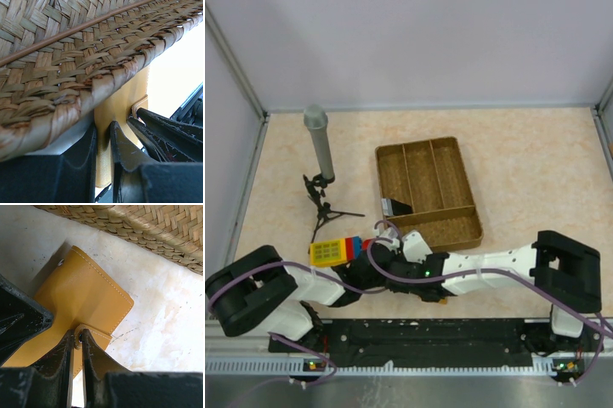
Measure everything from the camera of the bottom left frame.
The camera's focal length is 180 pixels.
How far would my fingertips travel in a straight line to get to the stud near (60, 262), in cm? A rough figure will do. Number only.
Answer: 6
